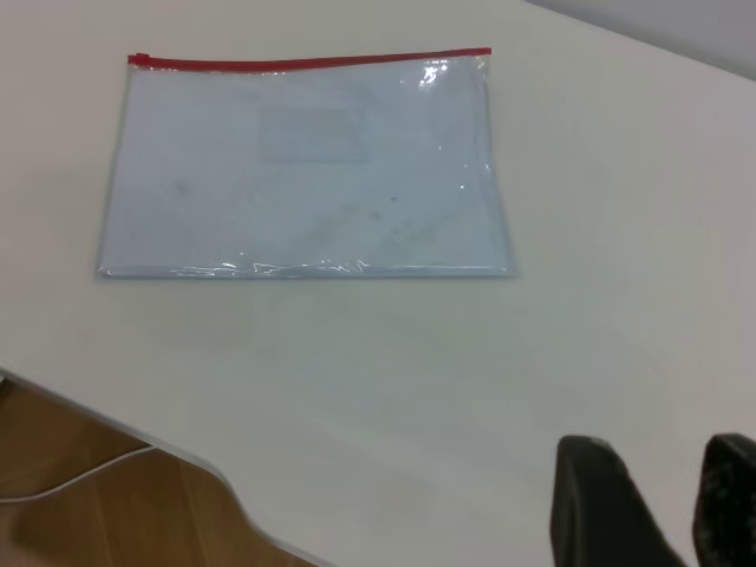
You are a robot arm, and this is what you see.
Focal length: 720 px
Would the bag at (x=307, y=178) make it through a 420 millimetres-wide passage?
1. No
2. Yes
2. Yes

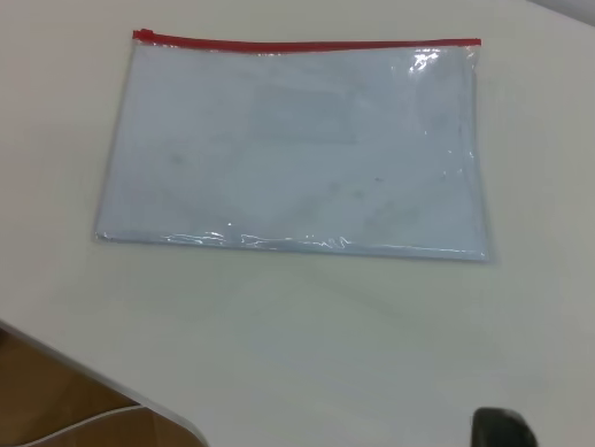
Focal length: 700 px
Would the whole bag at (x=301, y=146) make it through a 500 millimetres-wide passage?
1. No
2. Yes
2. Yes

